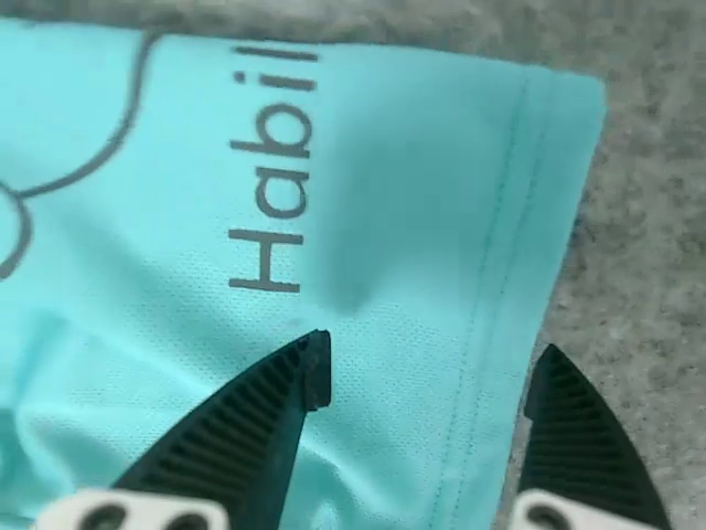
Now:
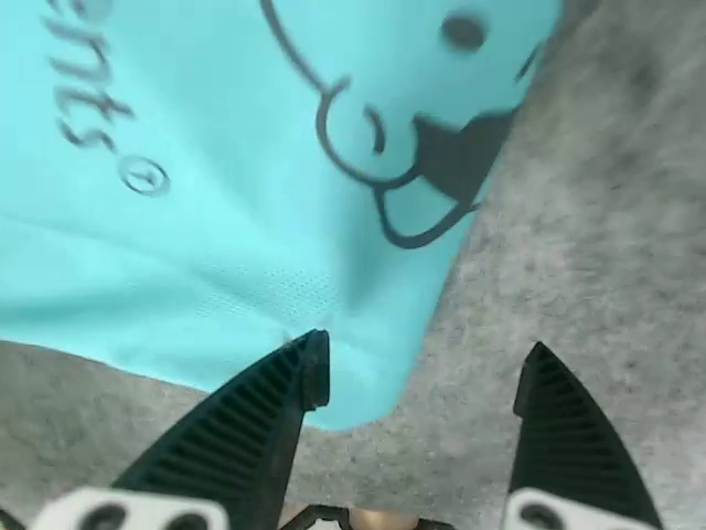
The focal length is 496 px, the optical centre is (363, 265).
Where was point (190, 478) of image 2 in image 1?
on the gripper
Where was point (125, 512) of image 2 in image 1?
on the gripper
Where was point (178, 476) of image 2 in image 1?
on the gripper
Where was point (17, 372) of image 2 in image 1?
out of view
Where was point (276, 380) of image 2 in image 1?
on the gripper
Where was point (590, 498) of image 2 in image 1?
on the gripper
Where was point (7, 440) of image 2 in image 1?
out of view
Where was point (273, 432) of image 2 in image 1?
on the gripper
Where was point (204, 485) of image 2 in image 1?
on the gripper
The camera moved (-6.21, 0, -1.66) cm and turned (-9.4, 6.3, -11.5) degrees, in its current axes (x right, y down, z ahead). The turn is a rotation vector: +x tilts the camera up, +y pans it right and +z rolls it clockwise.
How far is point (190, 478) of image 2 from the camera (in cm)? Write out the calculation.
Same point in image 1: it moves with the camera, so can't triangulate
Depth ≈ 8.2 cm
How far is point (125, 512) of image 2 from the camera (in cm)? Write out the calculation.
Same point in image 1: it moves with the camera, so can't triangulate
Depth ≈ 7.0 cm
